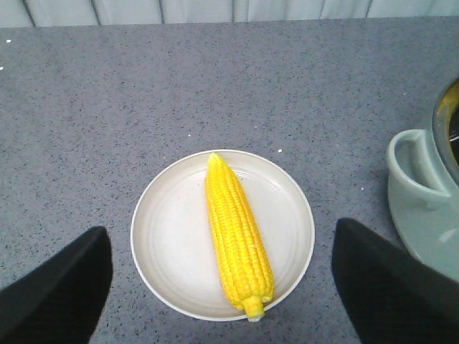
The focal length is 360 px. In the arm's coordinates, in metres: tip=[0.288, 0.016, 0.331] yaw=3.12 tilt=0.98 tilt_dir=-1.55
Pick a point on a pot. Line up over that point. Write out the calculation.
Pot: pixel (423, 186)
Where the gripper would land: below the picture
Gap right in the picture ≈ 0.158 m
Gap up in the picture ≈ 0.100 m
Picture right, in the arm's axes = (cos(yaw), sin(yaw)) = (cos(3.12), sin(3.12)) = (-1.000, 0.022)
Picture up, in the arm's axes = (-sin(yaw), cos(yaw)) = (-0.022, -1.000)
Move = gap right · picture right + gap up · picture up = 0.158 · (-1.000, 0.022) + 0.100 · (-0.022, -1.000) = (-0.160, -0.097) m
Goal = tip + move = (0.288, 0.016) + (-0.160, -0.097) = (0.128, -0.081) m
Length of the move = √((-0.160)² + (-0.097)²) = 0.187 m
Lined up to begin with (within 0.02 m)? 0.187 ≥ 0.02, so no
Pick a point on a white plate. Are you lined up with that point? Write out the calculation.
White plate: pixel (171, 240)
Where the gripper would land: below the picture
Gap right in the picture ≈ -0.064 m
Gap up in the picture ≈ 0.104 m
Picture right, in the arm's axes = (cos(yaw), sin(yaw)) = (cos(3.12), sin(3.12)) = (-1.000, 0.022)
Picture up, in the arm's axes = (-sin(yaw), cos(yaw)) = (-0.022, -1.000)
Move = gap right · picture right + gap up · picture up = -0.064 · (-1.000, 0.022) + 0.104 · (-0.022, -1.000) = (0.062, -0.105) m
Goal = tip + move = (0.288, 0.016) + (0.062, -0.105) = (0.350, -0.089) m
Length of the move = √(0.062² + (-0.105)²) = 0.122 m
Lined up (within 0.02 m)? 0.122 ≥ 0.02, so no
